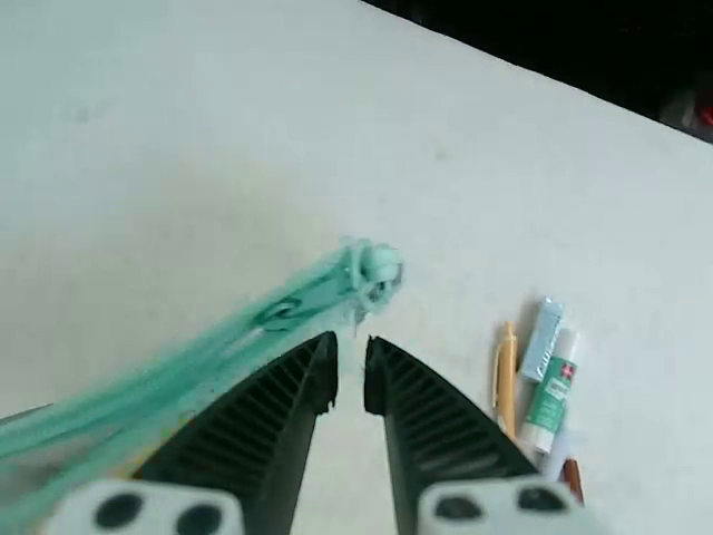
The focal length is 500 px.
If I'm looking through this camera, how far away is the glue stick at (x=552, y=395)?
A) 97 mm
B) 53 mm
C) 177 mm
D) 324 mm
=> D
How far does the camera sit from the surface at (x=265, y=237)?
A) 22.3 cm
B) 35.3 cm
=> B
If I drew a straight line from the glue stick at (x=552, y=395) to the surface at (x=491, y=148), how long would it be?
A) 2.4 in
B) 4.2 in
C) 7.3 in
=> C
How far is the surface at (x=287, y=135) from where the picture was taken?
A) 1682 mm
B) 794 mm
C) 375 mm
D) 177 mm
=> C
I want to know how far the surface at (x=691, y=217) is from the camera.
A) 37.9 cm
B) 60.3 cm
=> A
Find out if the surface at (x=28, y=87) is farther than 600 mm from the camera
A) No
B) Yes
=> A
